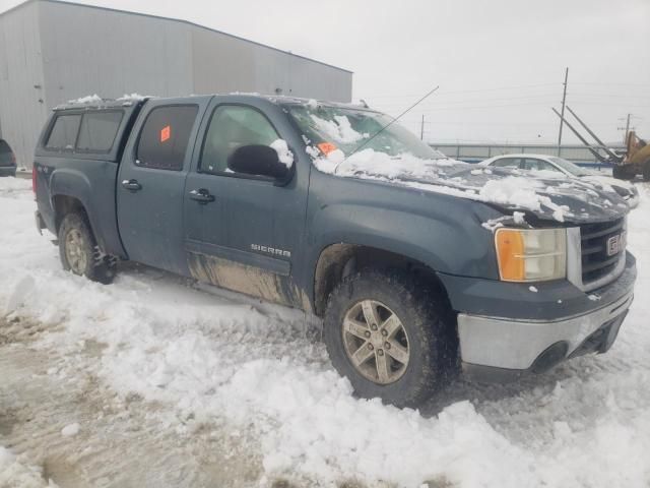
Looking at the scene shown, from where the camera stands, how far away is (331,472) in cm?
227

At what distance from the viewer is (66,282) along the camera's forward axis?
183 inches

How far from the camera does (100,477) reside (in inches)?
88.8

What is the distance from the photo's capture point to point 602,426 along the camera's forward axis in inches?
100

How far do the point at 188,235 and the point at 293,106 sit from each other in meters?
1.21

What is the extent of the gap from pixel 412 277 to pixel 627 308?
1.29m

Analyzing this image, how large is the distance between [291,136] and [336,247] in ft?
2.60

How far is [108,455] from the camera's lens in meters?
2.39

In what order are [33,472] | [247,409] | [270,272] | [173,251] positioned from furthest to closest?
[173,251], [270,272], [247,409], [33,472]

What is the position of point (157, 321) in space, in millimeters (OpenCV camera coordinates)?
(-1304, 607, 3918)

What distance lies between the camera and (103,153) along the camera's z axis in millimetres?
4535

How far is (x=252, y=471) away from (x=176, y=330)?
1.75 meters

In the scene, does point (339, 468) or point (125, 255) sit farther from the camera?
point (125, 255)

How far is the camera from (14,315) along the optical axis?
4113 mm

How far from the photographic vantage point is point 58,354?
346 cm

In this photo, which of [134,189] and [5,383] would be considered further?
[134,189]

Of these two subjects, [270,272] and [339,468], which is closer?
[339,468]

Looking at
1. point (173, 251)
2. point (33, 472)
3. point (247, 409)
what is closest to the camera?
point (33, 472)

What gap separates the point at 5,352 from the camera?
3492 millimetres

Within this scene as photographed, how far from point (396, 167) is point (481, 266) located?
0.87 metres

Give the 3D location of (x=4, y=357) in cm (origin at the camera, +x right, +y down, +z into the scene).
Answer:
(-218, 77, 342)

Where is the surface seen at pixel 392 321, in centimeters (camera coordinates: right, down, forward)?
(36, 42, 270)

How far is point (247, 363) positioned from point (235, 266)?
686 millimetres
